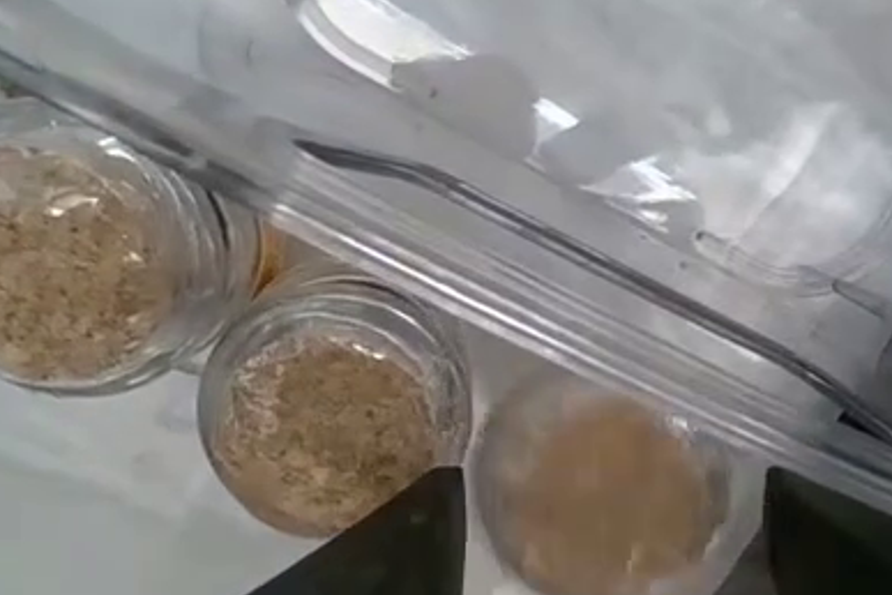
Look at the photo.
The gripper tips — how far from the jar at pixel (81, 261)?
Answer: 3.0 inches.
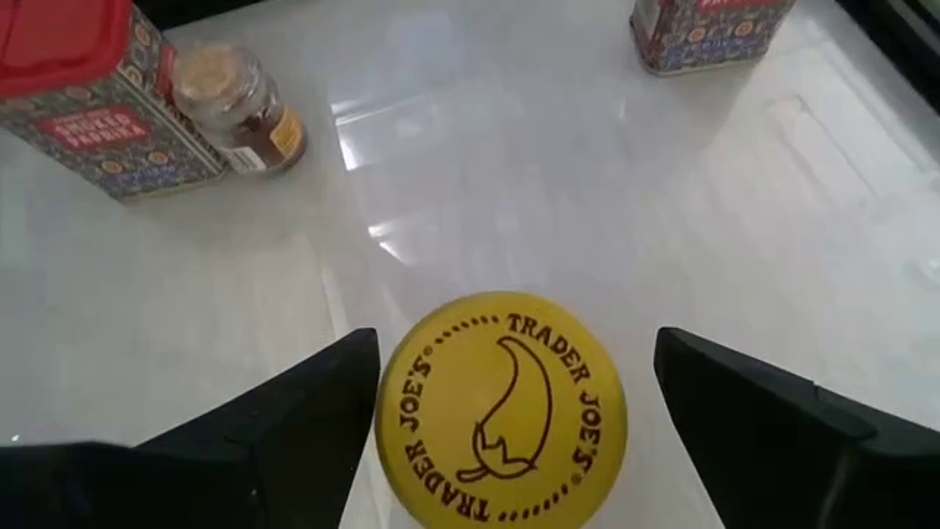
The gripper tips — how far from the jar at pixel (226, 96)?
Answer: 7.1 inches.
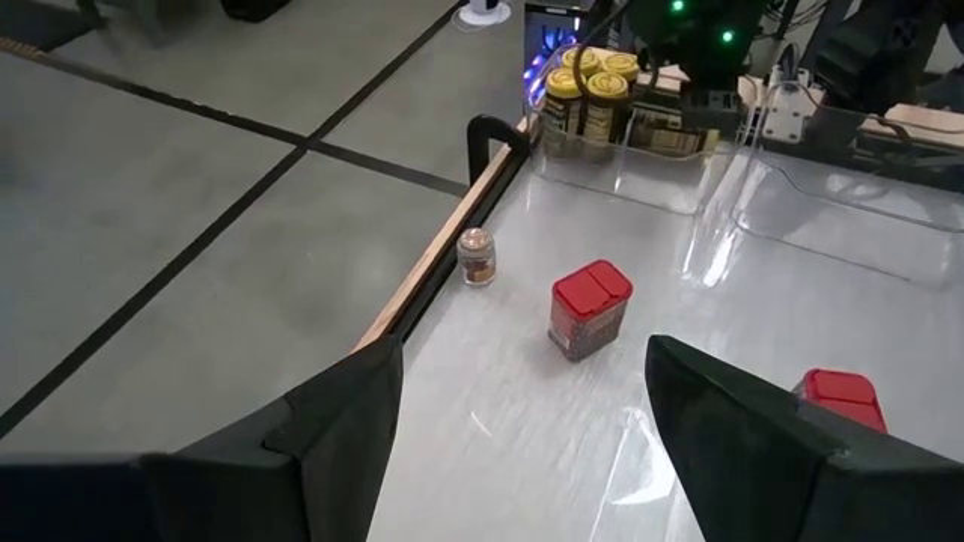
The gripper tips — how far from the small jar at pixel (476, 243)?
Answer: 16.1 inches.
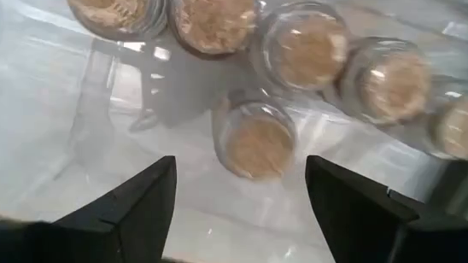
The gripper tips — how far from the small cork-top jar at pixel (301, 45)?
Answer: 2.1 inches.
